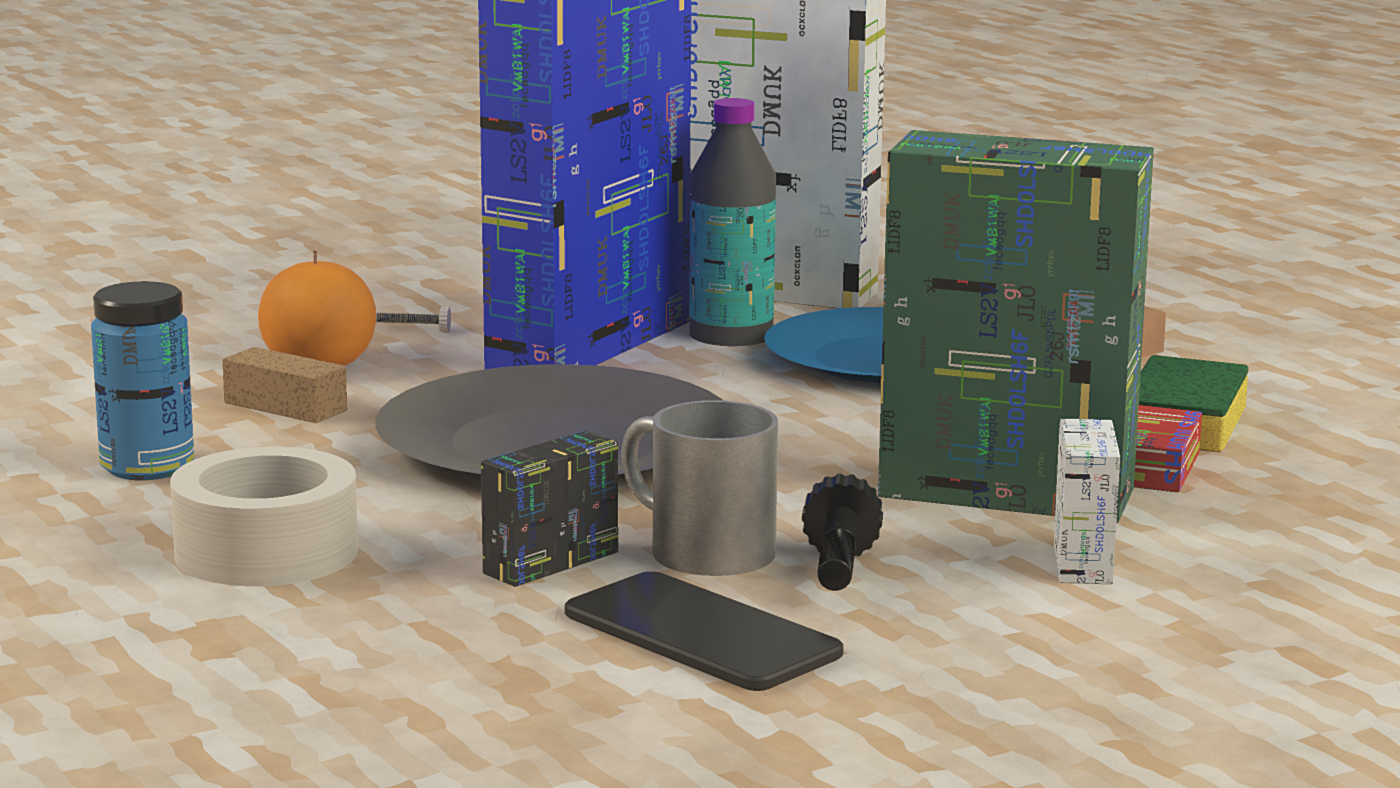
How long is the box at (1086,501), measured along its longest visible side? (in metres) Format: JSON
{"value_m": 0.1}
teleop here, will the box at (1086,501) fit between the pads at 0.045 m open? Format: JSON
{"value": true}
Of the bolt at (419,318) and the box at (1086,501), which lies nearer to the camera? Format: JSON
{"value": "box"}
